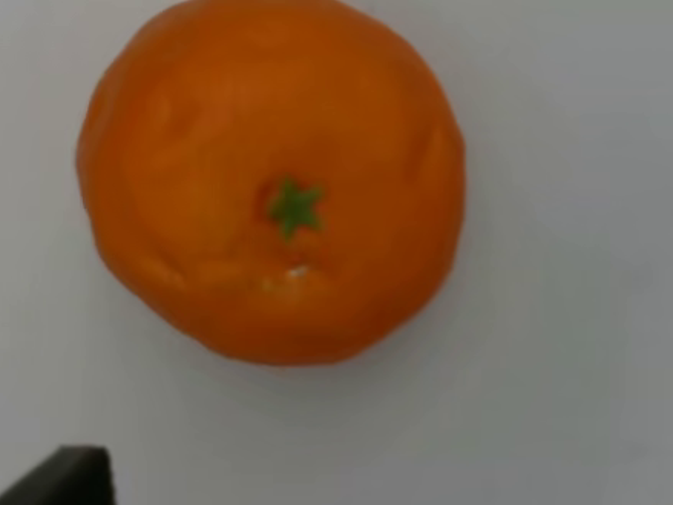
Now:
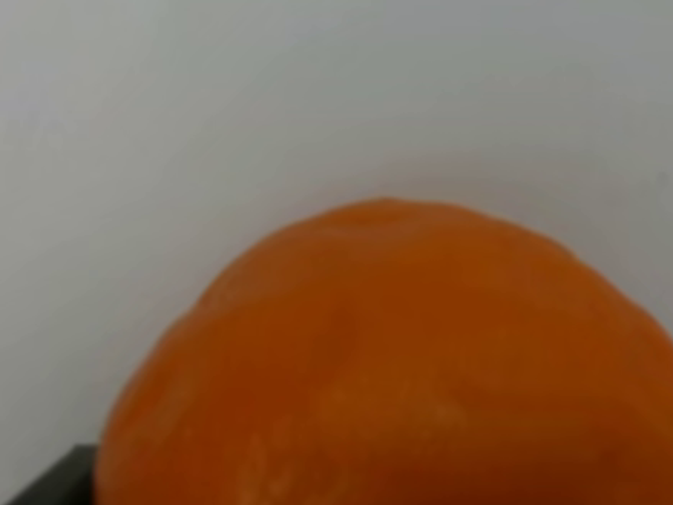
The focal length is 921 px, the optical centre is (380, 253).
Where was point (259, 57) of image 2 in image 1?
out of view
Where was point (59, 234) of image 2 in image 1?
[72, 38]
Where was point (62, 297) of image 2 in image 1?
[80, 82]
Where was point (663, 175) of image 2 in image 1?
out of view
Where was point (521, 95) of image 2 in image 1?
out of view
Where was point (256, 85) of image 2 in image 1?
out of view
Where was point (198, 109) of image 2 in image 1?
out of view
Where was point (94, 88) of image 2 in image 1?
out of view
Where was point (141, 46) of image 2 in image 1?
out of view
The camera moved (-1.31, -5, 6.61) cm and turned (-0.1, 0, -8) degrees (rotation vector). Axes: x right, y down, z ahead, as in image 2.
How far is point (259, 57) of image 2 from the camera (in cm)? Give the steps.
Match in image 1: out of view, so can't triangulate
Depth by eye ~ 12.2 cm
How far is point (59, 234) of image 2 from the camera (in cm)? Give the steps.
Match in image 1: (72, 38)
Lens distortion: small
Corrected for the turn = (72, 38) rotated by (0.1, 0, 8) degrees = (105, -4)
Shift in y = -4 - 234 = -238 px
Pixels from centre = -4 - 253 = -257 px
Depth = (focal length * move down - pixels from centre * move ahead) / shift = (921 * (-5) - (-257) * 6.61) / (-238) = (-4605 - (-1698.77)) / (-238) = -2906.23 / (-238) = 12.2 cm
